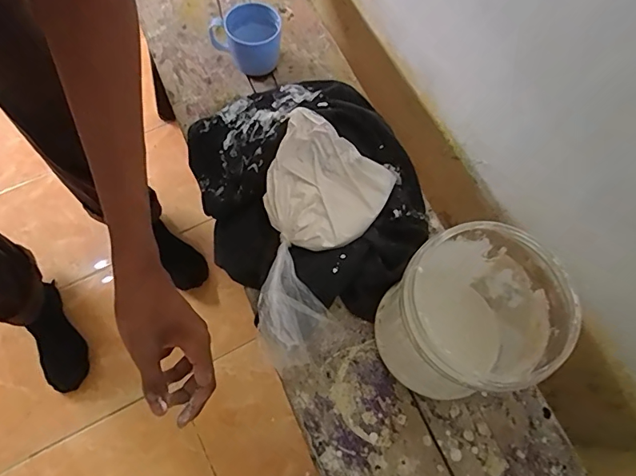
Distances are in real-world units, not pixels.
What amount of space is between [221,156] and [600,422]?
25.30 inches

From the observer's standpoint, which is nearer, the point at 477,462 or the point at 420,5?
the point at 477,462

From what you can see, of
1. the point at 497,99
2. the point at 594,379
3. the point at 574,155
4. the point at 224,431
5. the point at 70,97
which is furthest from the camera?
the point at 224,431

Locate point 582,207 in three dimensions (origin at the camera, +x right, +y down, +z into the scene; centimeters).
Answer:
(31.2, -3.6, 54.9)

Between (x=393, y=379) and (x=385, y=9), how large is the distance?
1.847ft

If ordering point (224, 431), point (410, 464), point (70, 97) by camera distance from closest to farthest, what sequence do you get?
1. point (70, 97)
2. point (410, 464)
3. point (224, 431)

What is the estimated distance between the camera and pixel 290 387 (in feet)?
1.64

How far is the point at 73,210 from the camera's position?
107.4 centimetres

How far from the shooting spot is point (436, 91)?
699mm

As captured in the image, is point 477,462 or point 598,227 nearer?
point 477,462

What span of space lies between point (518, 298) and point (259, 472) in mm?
660

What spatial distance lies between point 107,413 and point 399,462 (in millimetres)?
660

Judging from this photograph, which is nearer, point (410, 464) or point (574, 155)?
point (410, 464)

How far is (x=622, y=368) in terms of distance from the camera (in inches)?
23.88

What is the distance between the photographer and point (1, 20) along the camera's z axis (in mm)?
508

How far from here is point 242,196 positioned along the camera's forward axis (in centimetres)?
54.7

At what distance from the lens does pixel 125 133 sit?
1.192 ft

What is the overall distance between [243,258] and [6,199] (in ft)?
2.75

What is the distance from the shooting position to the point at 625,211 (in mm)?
499

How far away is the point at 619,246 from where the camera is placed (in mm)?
523

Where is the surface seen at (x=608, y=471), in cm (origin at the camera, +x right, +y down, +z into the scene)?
(41.3, 33.3, 66.5)

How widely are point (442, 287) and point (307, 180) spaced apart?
0.672 feet

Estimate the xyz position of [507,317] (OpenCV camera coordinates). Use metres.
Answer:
(0.204, 0.086, 0.500)
